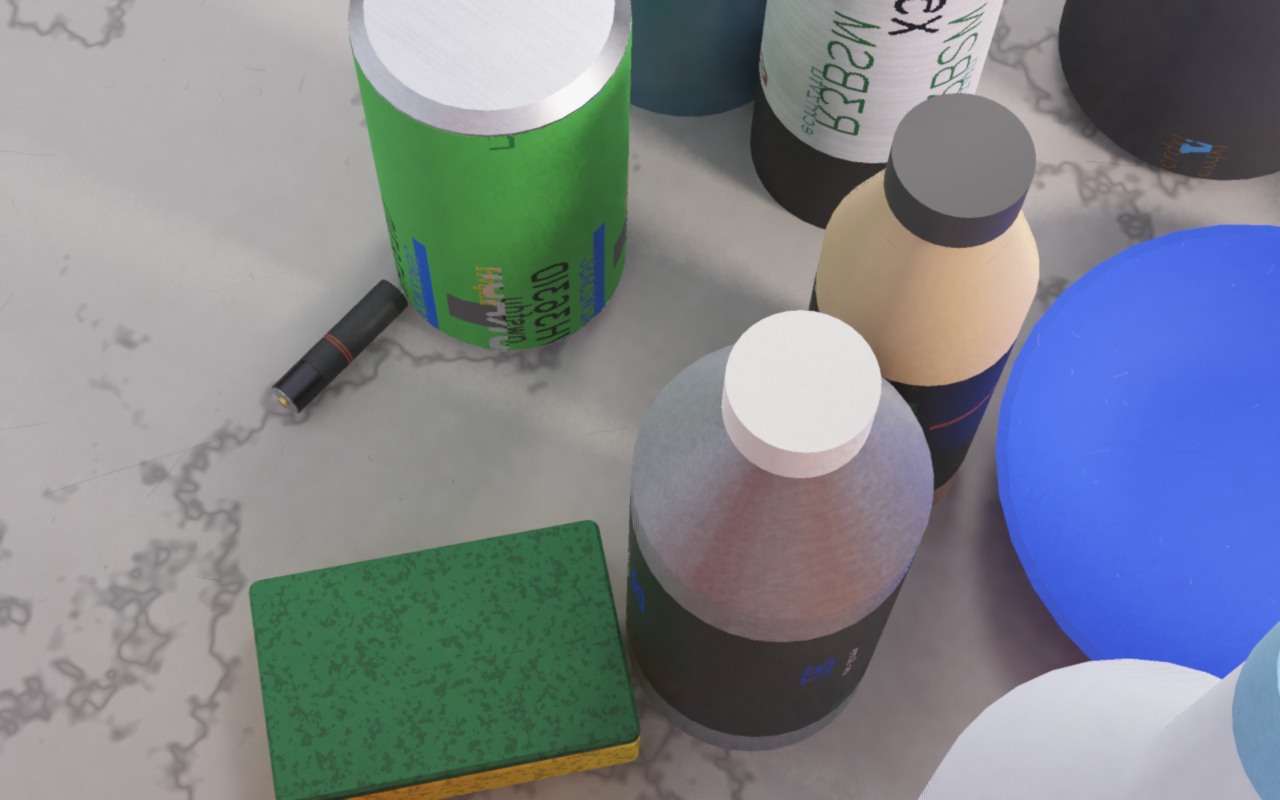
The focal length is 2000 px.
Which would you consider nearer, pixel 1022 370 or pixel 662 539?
pixel 662 539

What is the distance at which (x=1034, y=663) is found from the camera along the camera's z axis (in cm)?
52.7

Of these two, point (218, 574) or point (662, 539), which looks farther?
point (218, 574)

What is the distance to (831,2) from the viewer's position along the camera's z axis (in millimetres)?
485

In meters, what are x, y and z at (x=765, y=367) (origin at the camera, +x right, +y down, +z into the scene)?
(0.024, -0.006, 0.386)

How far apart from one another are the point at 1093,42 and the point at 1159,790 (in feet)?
1.148

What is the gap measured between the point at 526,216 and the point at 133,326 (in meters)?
0.138

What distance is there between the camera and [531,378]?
55.9cm

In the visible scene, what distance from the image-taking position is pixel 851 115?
0.523 meters

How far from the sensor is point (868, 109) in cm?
51.9

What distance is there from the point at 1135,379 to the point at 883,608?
0.492 ft

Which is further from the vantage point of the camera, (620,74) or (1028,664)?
(1028,664)

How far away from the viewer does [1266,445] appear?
0.550 m

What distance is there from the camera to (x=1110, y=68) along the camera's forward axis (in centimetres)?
56.5

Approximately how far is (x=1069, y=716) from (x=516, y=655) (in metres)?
0.218

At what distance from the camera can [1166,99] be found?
55.5cm

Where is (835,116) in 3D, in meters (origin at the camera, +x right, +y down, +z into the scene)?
(0.051, -0.074, 0.526)
